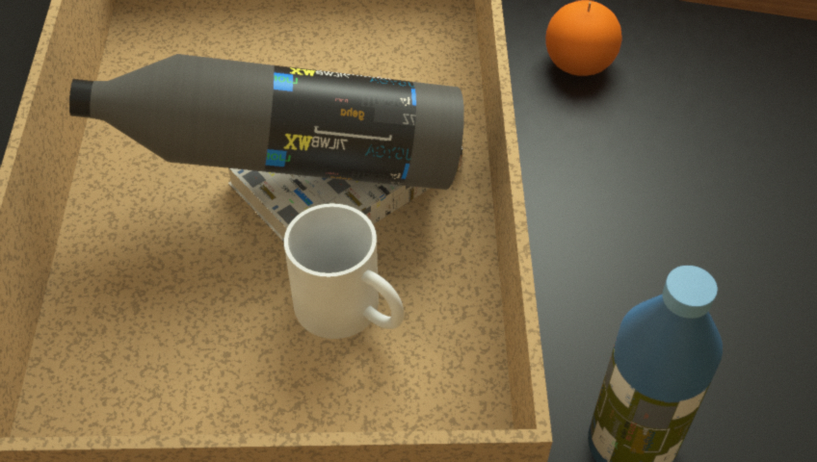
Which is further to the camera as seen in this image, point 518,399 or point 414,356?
point 414,356

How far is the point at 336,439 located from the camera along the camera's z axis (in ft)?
2.121

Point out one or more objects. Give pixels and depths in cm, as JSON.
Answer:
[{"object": "mug", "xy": [341, 293], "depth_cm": 78.1}]

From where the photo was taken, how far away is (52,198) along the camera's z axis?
0.879 m

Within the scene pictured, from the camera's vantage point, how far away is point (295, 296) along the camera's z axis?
81.2 cm

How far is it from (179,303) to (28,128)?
0.186m

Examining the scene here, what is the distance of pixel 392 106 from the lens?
0.822m

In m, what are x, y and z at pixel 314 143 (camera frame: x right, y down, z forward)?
(-0.075, -0.069, 0.813)

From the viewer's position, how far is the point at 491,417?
0.787 m

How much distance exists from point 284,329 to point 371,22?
1.263ft

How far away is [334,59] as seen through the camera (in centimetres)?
103.5

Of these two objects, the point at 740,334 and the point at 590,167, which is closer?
the point at 740,334

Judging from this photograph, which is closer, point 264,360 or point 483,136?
point 264,360

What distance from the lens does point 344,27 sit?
106.5 cm

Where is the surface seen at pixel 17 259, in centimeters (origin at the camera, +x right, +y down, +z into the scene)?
(-30.4, 2.2, 79.6)

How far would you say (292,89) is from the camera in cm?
81.0

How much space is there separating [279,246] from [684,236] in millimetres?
355

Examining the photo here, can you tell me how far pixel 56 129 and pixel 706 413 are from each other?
1.946 feet
